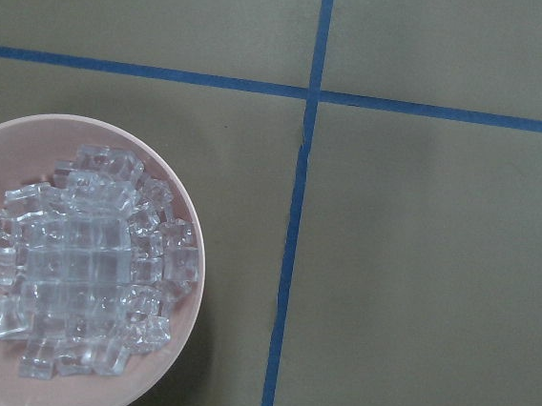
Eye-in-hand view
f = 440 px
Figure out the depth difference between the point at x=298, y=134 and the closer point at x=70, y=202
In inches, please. Roughly 2.1 inches.
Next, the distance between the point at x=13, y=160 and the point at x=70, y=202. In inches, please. Roughly 2.0 inches.
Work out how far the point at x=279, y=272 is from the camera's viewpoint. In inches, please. Roughly 14.9 inches.
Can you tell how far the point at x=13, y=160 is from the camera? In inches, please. Roughly 12.9 inches.
